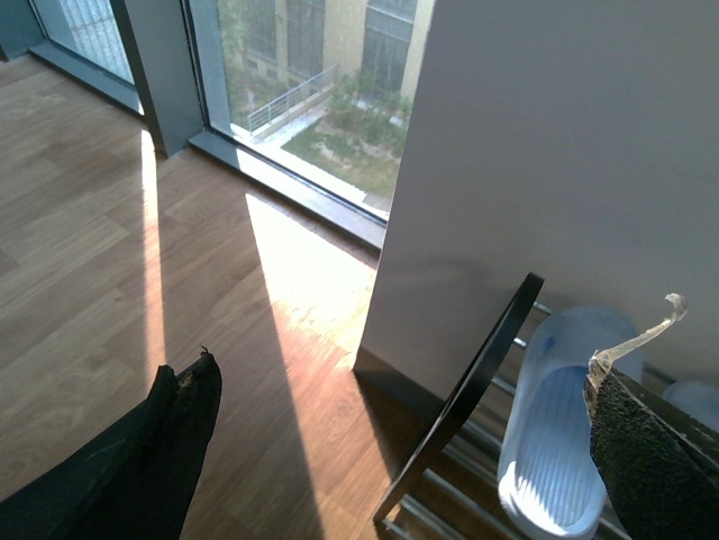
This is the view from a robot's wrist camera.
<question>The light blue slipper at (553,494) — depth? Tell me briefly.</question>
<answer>0.351 metres, roughly.</answer>
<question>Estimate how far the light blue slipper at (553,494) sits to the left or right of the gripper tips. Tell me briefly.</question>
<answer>Just about 0.145 metres right.</answer>
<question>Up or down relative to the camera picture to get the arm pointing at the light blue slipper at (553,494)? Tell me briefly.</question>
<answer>Looks like down.</answer>
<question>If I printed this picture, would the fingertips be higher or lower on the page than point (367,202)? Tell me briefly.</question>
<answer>In the picture, the fingertips appear lower than point (367,202).</answer>
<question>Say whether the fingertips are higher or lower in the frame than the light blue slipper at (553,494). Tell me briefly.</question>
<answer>In the frame, the fingertips appear higher than the light blue slipper at (553,494).</answer>
